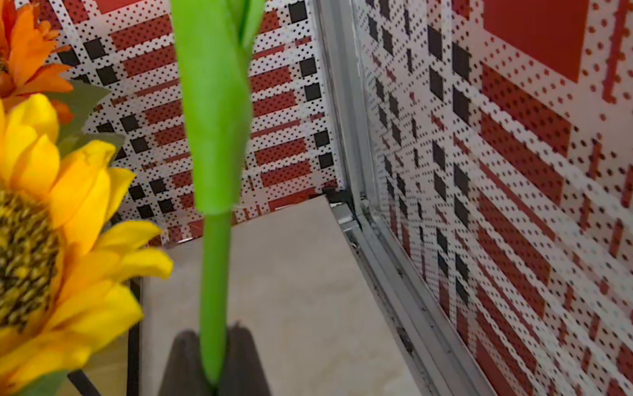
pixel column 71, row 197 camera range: 10.2 cm
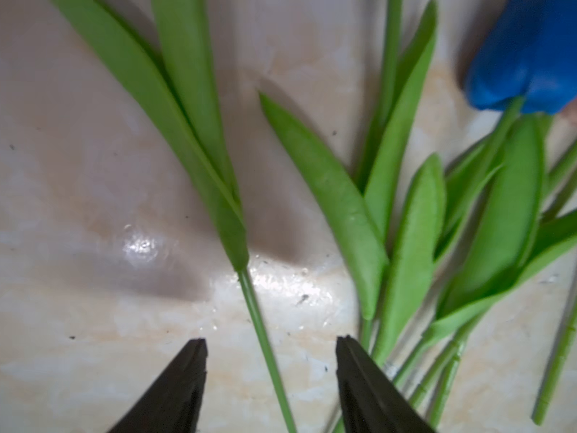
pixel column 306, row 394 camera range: 15.1 cm
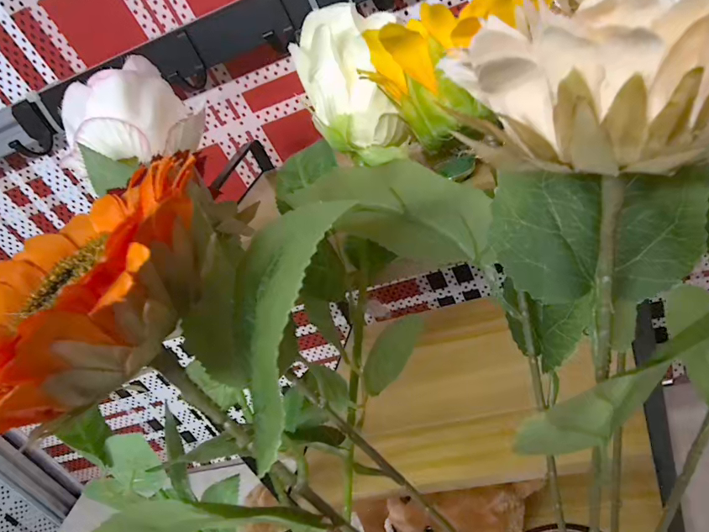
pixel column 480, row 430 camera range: 40.5 cm
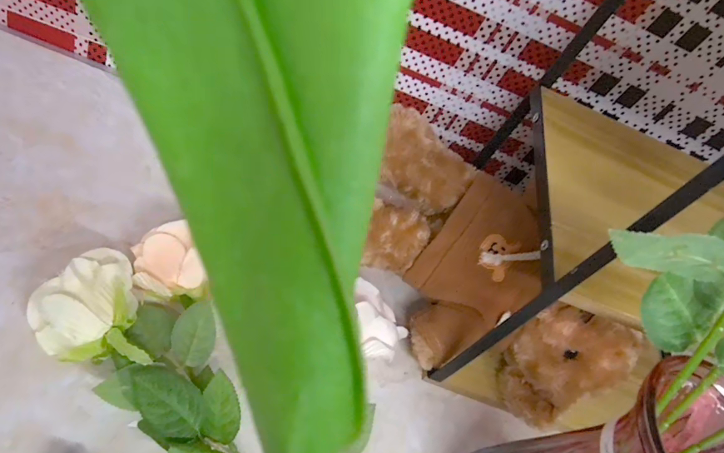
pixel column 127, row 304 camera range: 40.9 cm
